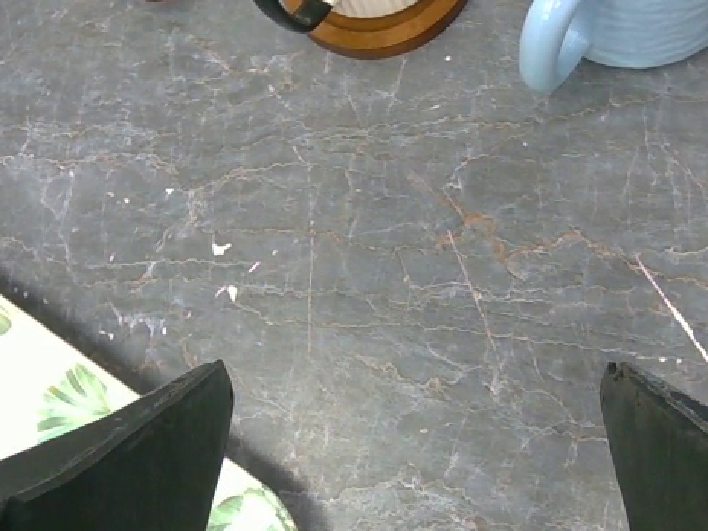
Of the surface at <652, 60> and the surface at <109, 122>, which lies nearer to the camera?
=> The surface at <652, 60>
How much distance separates the camera from the surface at <37, 255>? [centimetres]
=> Approximately 38.9 centimeters
Farther one, the surface at <510, 90> or the surface at <688, 26>?
=> The surface at <510, 90>
How far is the surface at <106, 377> from where the picture was taken? [centimetres]
=> Approximately 34.8 centimeters
Along the viewing direction, how far away is the surface at <478, 231>? [centimetres]
=> Approximately 32.0 centimeters
